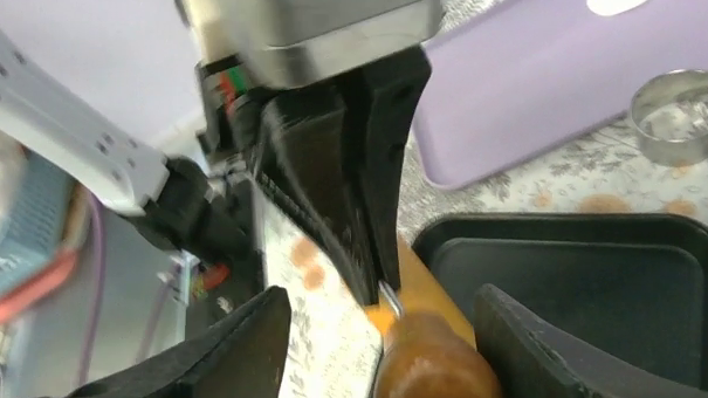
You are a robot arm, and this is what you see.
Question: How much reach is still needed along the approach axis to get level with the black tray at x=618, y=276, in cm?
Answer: 13

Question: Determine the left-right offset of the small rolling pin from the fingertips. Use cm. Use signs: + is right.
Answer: +1

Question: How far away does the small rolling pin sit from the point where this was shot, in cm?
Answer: 10

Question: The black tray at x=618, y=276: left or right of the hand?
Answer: right

